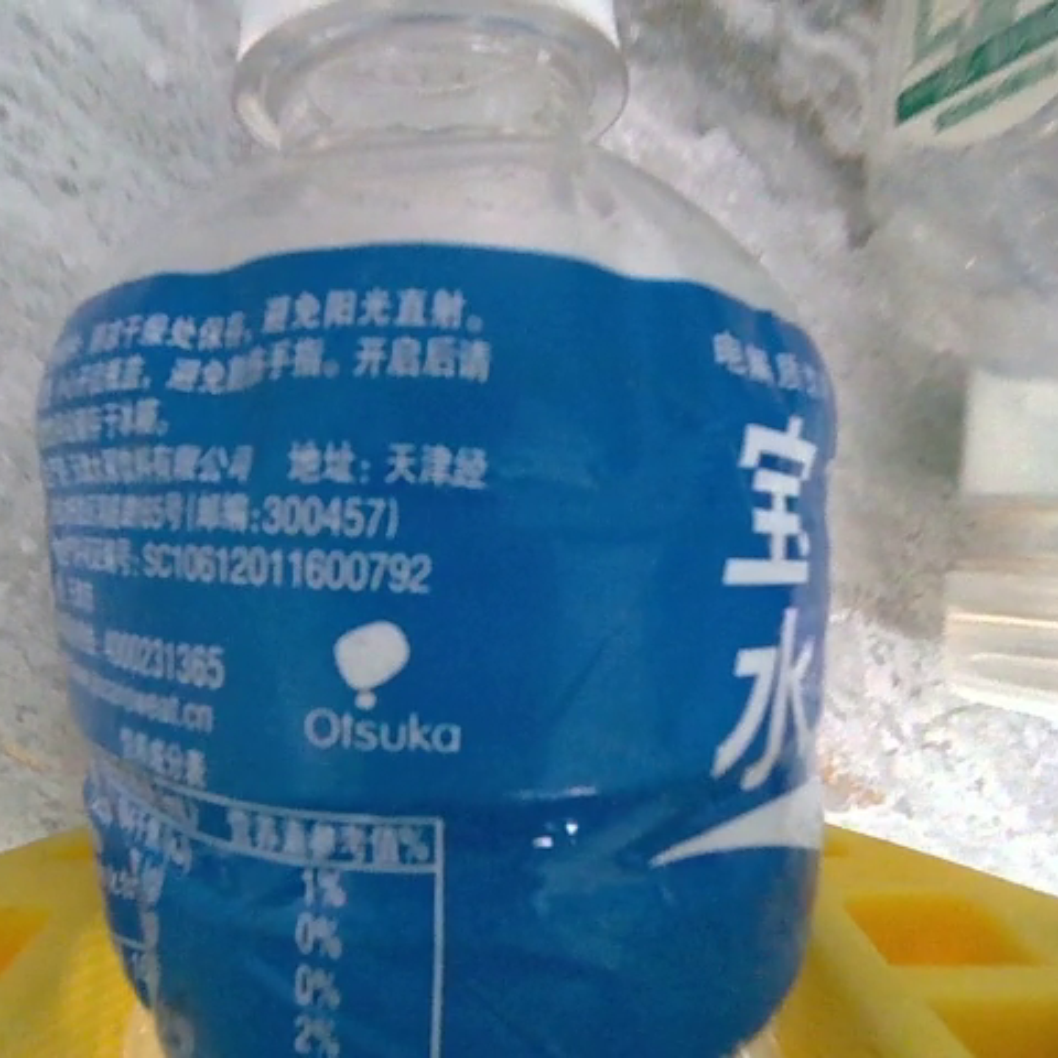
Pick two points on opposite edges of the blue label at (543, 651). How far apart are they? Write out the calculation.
Real size ≈ 6.1 cm
Edges: (65, 651), (821, 651)
Apparent size = 821 - 65 = 756 px
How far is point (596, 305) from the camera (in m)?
0.059
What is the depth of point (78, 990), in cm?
6.4
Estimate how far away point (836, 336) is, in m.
0.135
